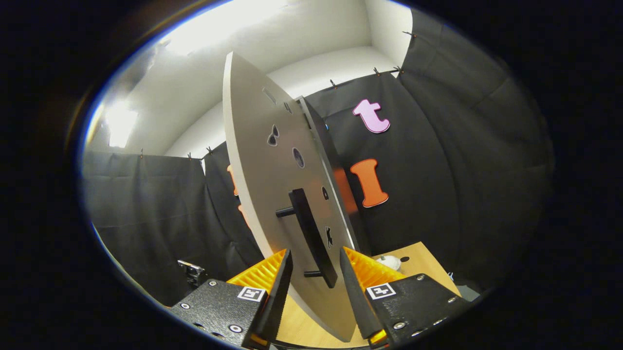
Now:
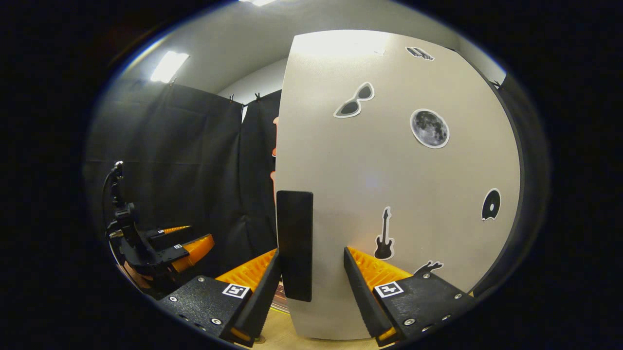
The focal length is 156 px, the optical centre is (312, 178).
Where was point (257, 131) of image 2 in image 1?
[218, 178]
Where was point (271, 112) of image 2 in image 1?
[223, 162]
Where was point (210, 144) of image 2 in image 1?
[187, 200]
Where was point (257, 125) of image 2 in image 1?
[217, 173]
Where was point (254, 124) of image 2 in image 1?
[214, 172]
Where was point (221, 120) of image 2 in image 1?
[189, 176]
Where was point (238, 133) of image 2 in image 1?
[205, 183]
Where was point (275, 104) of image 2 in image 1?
[224, 154]
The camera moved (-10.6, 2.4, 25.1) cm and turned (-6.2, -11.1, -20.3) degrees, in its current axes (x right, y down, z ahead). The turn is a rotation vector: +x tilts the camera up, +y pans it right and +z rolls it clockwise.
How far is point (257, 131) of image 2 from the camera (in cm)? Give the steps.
In image 1: (218, 178)
Lens distortion: too large to triangulate
Depth by eye: about 86.3 cm
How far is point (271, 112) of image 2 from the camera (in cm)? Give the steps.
In image 1: (223, 162)
Lens distortion: too large to triangulate
Depth by eye: about 86.7 cm
